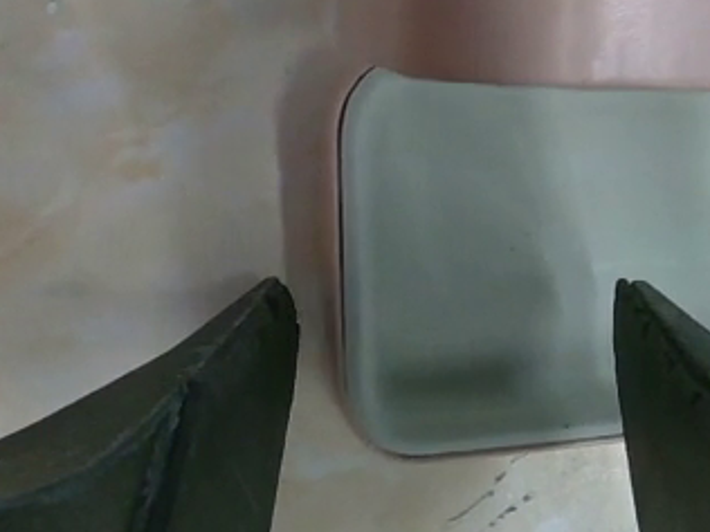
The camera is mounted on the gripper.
**Question:** Depth reading at pixel (x=387, y=79)?
**Answer:** 15.5cm.

**Question:** How far does pixel (x=317, y=479) sit from pixel (x=392, y=286)?
**Answer:** 3.7cm.

**Question:** How much distance separates the camera from pixel (x=317, y=479)?
**Answer:** 16.1cm.

**Question:** Find the distance between pixel (x=419, y=245) and the camera.
**Answer:** 16.0cm.

